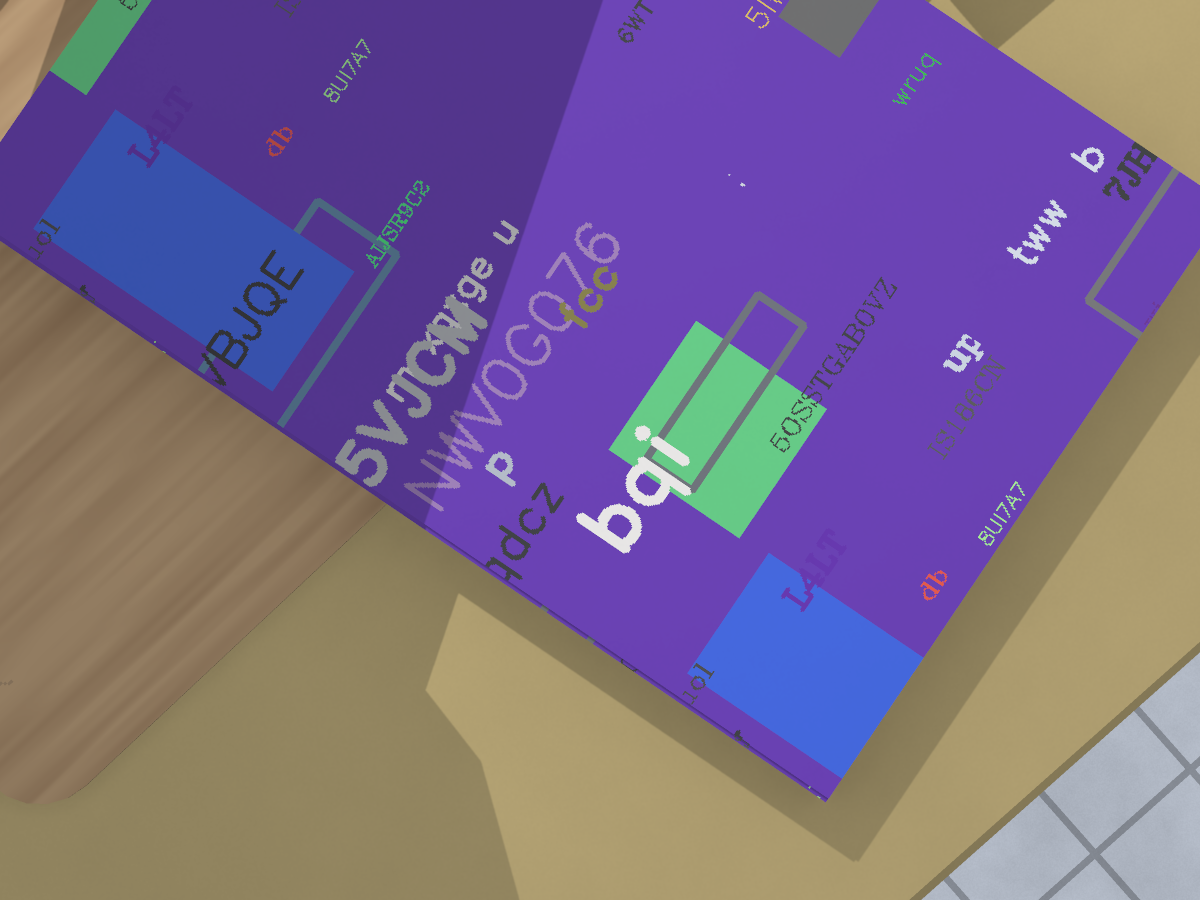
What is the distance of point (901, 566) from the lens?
31.61 inches

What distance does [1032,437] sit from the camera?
804 mm

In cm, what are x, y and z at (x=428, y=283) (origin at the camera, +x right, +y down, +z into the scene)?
(-3.7, -3.6, 80.6)

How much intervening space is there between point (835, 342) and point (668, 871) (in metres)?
0.123

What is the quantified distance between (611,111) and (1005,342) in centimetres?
9.9

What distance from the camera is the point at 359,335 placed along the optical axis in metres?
0.805

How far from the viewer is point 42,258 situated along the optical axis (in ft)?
2.644

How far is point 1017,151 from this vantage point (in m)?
0.807

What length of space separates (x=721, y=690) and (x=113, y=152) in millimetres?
176

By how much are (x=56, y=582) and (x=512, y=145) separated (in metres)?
0.140

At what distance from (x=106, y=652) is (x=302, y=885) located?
0.067m

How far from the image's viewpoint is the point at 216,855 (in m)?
0.819

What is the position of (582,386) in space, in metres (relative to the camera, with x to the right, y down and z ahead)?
(-0.004, -0.014, 0.805)

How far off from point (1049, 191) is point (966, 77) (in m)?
0.031

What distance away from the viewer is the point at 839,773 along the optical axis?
801 mm

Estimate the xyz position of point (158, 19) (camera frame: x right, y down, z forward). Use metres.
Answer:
(-0.096, -0.094, 0.808)

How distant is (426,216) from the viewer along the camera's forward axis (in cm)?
80.6

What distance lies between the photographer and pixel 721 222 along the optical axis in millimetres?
806
